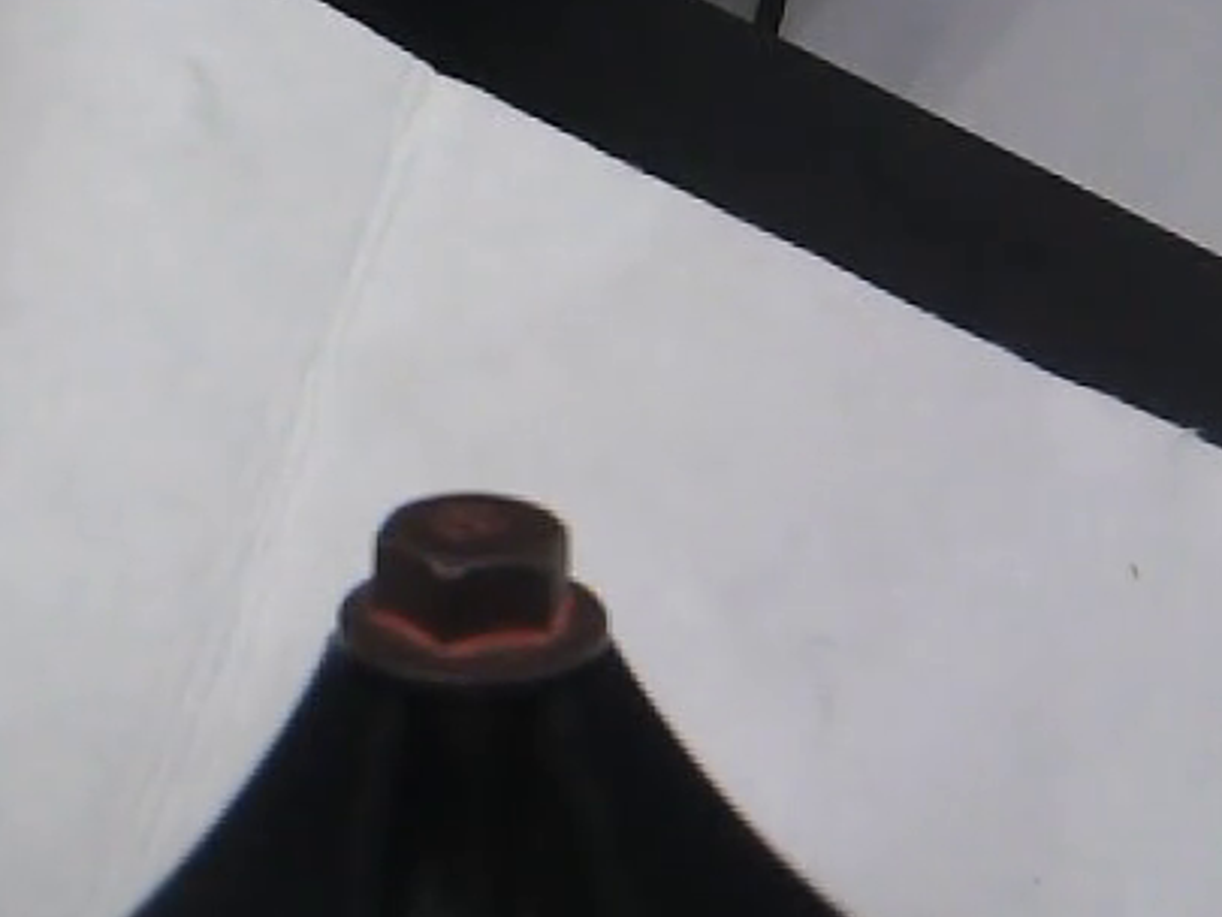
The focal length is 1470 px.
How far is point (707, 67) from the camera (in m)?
0.465
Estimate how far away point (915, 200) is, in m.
0.476
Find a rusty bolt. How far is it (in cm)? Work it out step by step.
Location: (472, 565)
Edges: (375, 568), (568, 568)
Apparent size = 568 - 375 = 193 px
True size ≈ 1.5 cm
Depth = focal length * true size / apparent size = 1470 * 1.5 / 193 = 11.4 cm
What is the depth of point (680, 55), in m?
0.464
